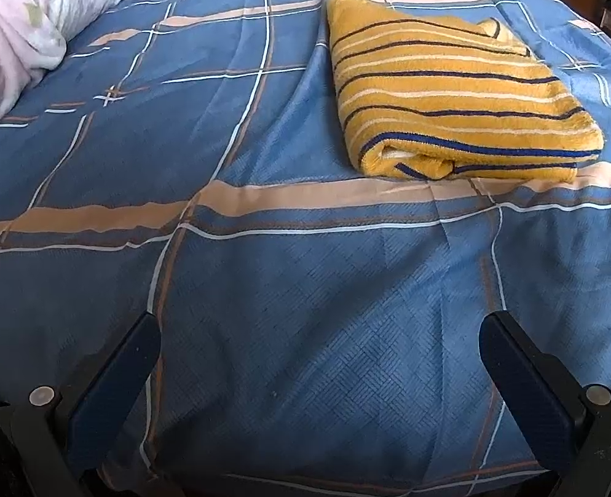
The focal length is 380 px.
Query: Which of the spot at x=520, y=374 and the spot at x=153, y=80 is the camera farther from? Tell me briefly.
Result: the spot at x=153, y=80
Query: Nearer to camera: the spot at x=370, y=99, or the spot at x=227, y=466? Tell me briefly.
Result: The spot at x=227, y=466.
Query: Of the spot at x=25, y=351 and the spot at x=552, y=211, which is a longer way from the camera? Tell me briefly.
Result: I think the spot at x=552, y=211.
